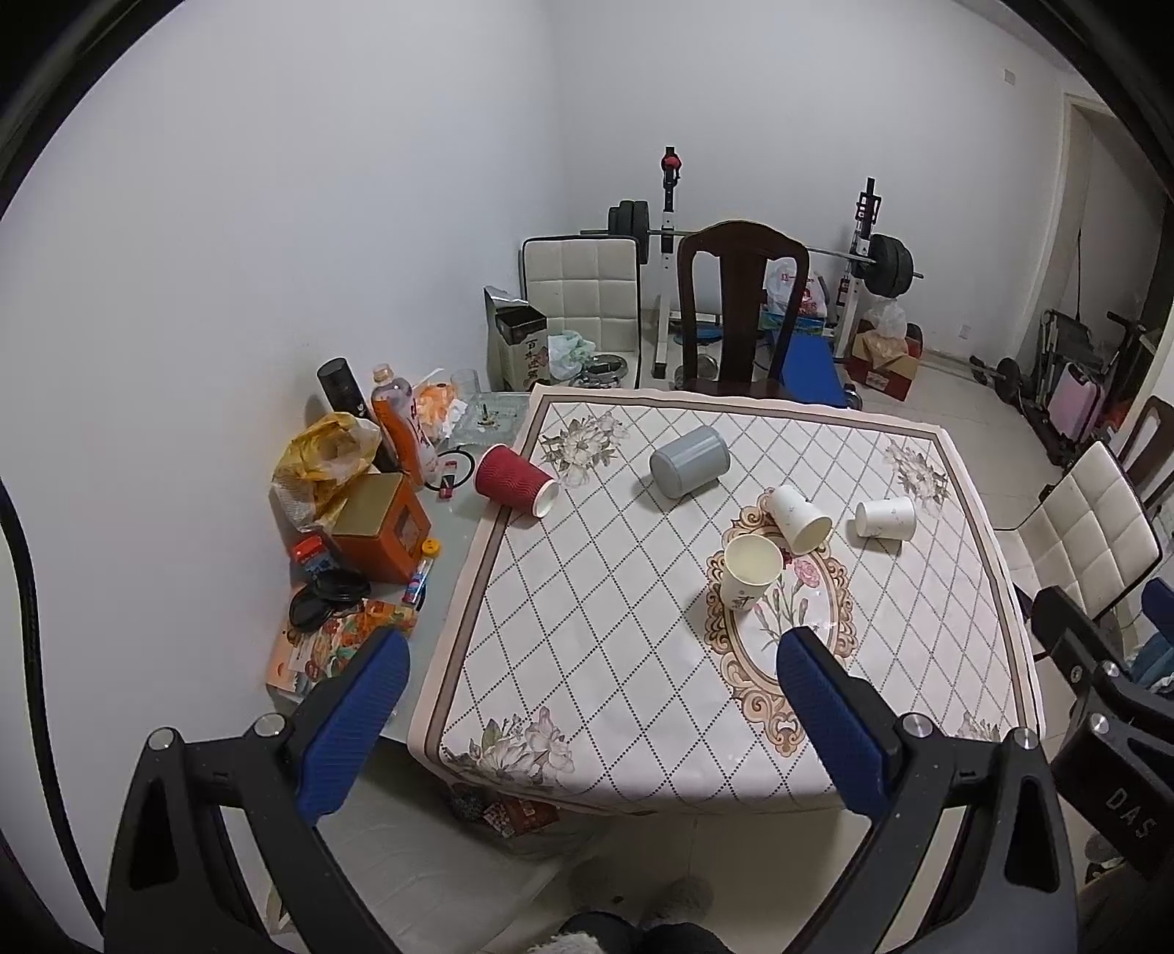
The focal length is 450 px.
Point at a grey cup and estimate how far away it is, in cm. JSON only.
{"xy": [695, 459], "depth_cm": 63.1}
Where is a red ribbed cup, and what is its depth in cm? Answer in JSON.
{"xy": [507, 478], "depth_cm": 63.2}
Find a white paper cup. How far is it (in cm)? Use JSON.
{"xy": [800, 521], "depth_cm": 55.6}
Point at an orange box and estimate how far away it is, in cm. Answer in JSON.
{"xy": [381, 528], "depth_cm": 52.6}
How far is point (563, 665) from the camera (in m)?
0.512
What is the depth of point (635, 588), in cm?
57.7
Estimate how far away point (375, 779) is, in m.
0.553
